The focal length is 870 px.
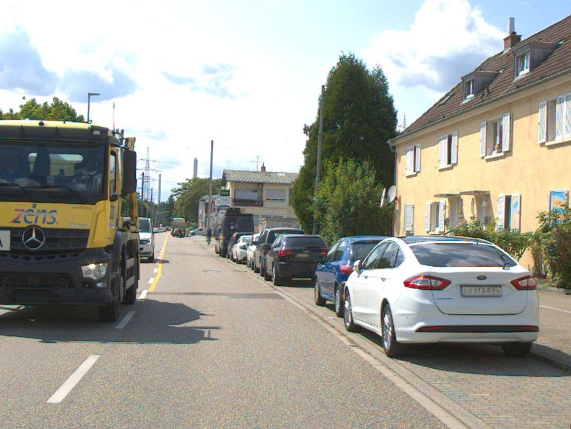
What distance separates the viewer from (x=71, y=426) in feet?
22.2

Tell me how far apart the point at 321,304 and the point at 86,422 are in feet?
38.5

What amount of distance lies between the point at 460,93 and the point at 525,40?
3.89m

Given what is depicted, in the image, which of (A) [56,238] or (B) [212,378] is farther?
(A) [56,238]

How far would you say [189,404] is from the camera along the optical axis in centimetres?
769

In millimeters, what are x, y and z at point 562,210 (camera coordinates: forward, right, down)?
(25369, 8041, -103)

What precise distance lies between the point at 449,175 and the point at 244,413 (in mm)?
32425

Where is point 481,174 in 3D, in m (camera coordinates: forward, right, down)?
(34.99, 7.87, -1.53)

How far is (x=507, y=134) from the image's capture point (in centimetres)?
3219

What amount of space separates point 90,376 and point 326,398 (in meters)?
2.61

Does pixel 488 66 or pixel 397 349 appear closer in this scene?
pixel 397 349

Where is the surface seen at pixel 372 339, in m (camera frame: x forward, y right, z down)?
(12.63, 1.27, 1.74)

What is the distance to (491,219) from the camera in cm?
3364

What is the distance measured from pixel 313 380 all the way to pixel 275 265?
16.5m

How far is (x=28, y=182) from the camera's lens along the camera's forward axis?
1476cm

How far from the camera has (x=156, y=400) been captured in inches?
309

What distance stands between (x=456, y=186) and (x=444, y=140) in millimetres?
2677

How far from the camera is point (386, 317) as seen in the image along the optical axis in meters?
11.4

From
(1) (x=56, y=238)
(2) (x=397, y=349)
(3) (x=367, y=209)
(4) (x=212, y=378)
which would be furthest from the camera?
(3) (x=367, y=209)

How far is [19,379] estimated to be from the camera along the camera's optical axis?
28.9 ft

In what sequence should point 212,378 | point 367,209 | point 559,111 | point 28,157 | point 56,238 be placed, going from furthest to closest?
point 367,209 → point 559,111 → point 28,157 → point 56,238 → point 212,378

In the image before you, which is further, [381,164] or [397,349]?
[381,164]

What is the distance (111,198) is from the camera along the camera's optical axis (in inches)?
550
